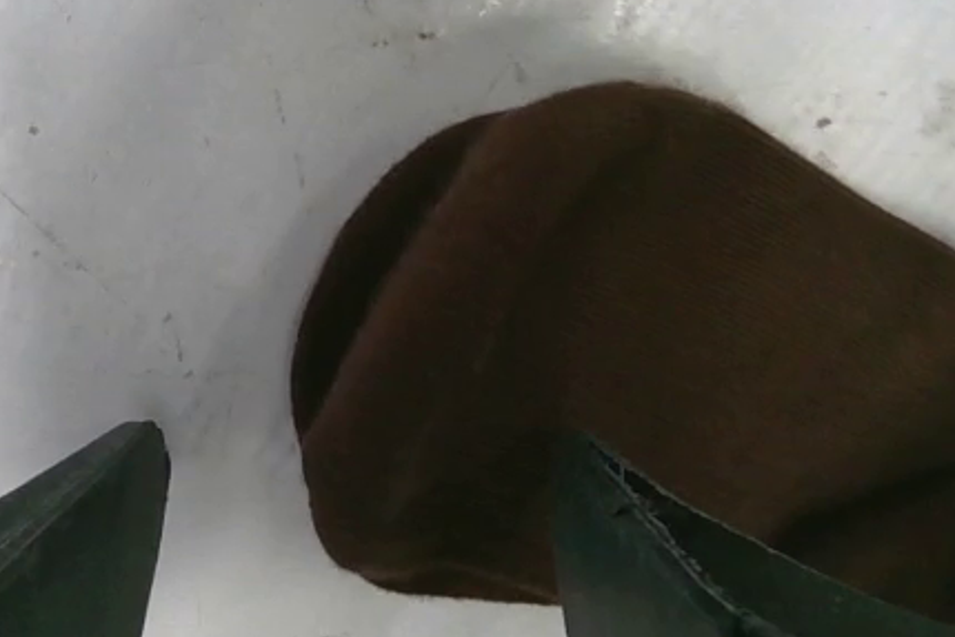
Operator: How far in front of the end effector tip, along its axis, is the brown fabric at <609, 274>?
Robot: 1.7 cm
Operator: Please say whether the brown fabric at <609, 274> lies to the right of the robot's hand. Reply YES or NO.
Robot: YES
